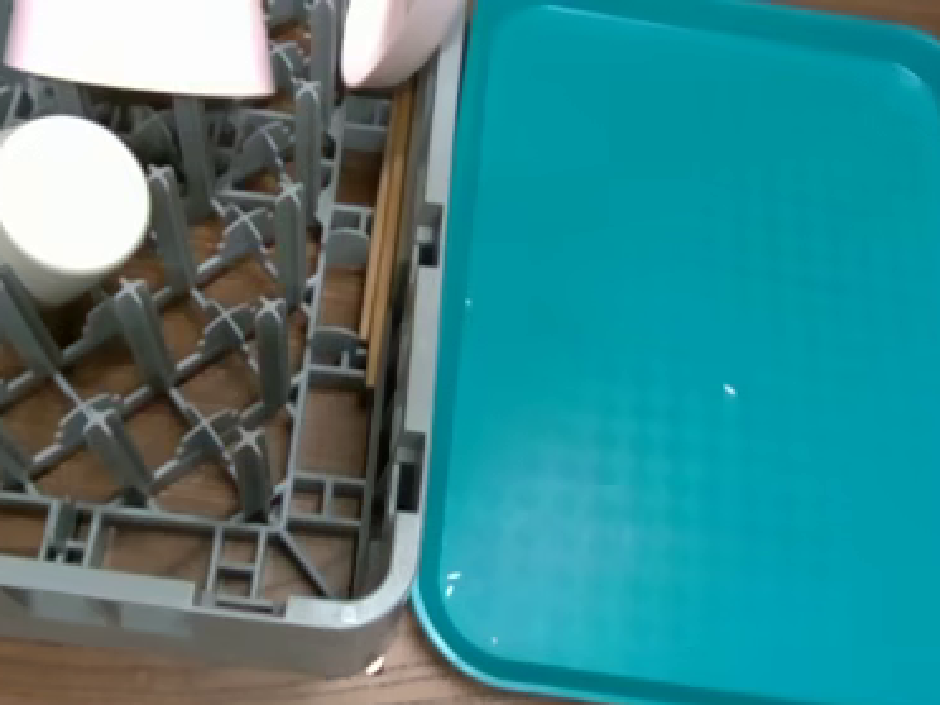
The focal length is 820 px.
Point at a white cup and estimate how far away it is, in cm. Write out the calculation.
Pixel: (39, 193)
Opposite edges: (10, 130), (71, 296)
Size in pixels = √((71 − 10)² + (296 − 130)²) = 177 px
True size ≈ 6.0 cm
Depth = focal length × true size / size in pixels = 820 × 6.0 / 177 = 27.8 cm
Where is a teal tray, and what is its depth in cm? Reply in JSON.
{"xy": [739, 544], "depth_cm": 38.2}
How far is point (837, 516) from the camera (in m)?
0.391
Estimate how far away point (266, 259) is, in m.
0.396
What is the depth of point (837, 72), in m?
0.484
